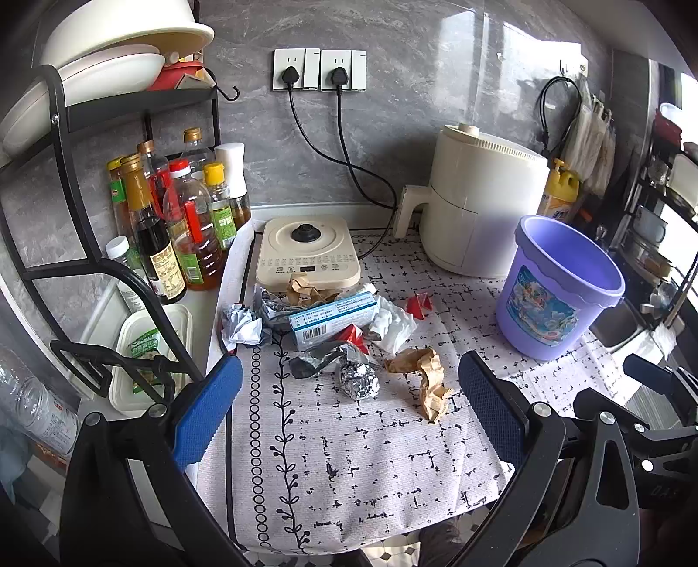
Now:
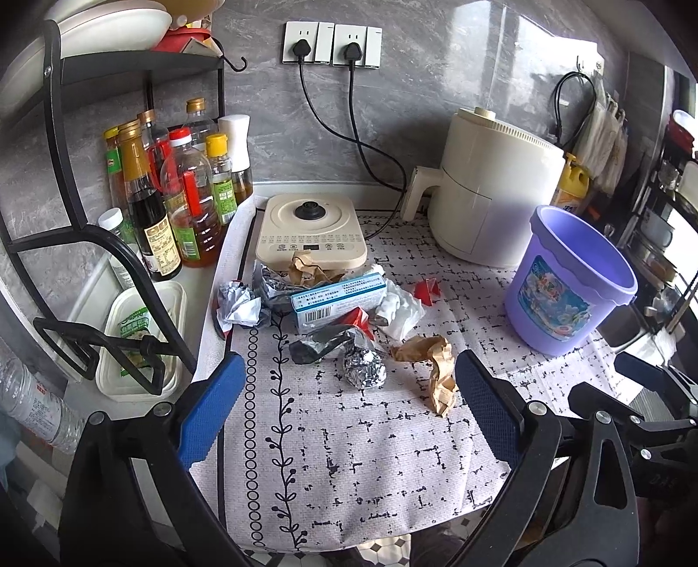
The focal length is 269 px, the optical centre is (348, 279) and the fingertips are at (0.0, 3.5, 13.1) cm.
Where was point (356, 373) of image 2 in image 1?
[351, 385]
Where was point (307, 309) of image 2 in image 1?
[305, 328]
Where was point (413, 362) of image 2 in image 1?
[405, 373]
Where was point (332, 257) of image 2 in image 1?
[327, 277]
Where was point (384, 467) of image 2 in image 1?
[380, 470]
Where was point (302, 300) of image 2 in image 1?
[299, 320]
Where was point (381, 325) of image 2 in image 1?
[375, 339]
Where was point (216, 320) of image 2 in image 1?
[221, 340]
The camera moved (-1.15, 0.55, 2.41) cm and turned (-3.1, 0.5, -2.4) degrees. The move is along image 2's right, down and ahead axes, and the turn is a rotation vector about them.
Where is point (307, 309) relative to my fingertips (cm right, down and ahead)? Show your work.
In image 1: (305, 328)
Lens distortion: small
With the camera's turn undone = (305, 328) rotated by (3.1, -0.5, 2.4) degrees = (301, 311)
Shift in x = 301 - 307 = -6 px, too small to triangulate
Estimated depth ~ 27.1 cm
Right of the camera = (x - centre x) * depth / focal length = (307 - 348) * 27.1 / 269 = -4.1 cm
Down from the camera = (y - centre y) * depth / focal length = (309 - 279) * 27.1 / 269 = 3.0 cm
From the fingertips = (right, down, depth) - fingertips = (-4.1, 3.0, 27.1) - (0.0, 3.5, 13.1) = (-4.1, -0.5, 14.0) cm
Between the fingers? no
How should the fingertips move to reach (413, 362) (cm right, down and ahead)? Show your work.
In image 1: (405, 373)
Lens distortion: small
With the camera's turn undone = (405, 373) rotated by (3.1, -0.5, 2.4) degrees = (398, 359)
Shift in x = 398 - 413 = -15 px
Pixels from centre = 398 - 348 = 50 px
Depth = (focal length * move right - pixels from centre * move ahead) / shift = (269 * (-1.15) - 50 * 2.41) / (-15) = (-309.35 - 120.5) / (-15) = -429.85 / (-15) = 28.7 cm
Right of the camera ~ 7.3 cm
Down from the camera ~ 9.3 cm
From the fingertips = (right, down, depth) - fingertips = (7.3, 9.3, 28.7) - (0.0, 3.5, 13.1) = (7.3, 5.8, 15.6) cm
Between the fingers? no
